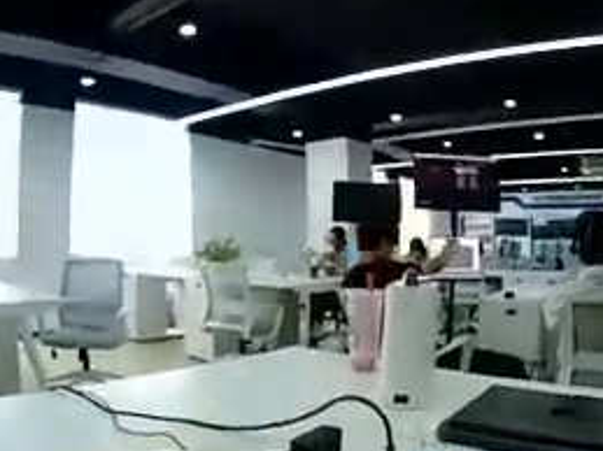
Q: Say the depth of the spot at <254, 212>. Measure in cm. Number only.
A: 661.5
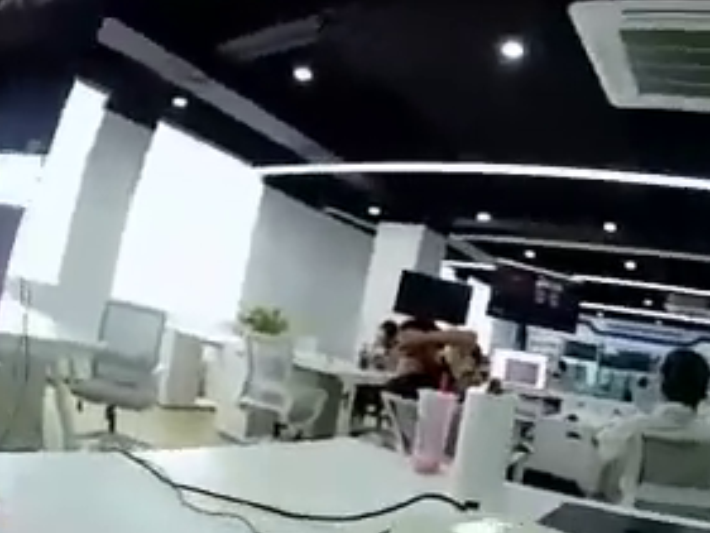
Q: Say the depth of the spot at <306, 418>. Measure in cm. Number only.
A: 356.6
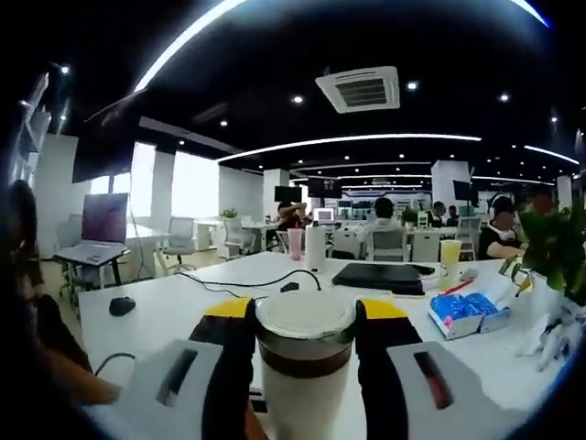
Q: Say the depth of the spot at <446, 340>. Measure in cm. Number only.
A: 26.4
